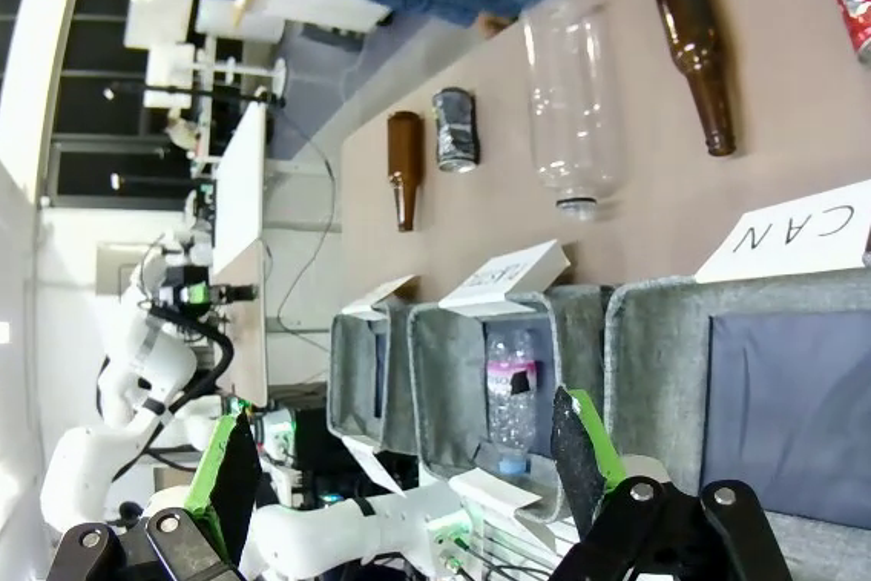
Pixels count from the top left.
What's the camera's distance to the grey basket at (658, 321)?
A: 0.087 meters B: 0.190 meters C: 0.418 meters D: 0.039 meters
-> C
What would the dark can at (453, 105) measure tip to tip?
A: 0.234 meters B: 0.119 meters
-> B
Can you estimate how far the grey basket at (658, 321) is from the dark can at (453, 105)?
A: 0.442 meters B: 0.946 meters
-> A
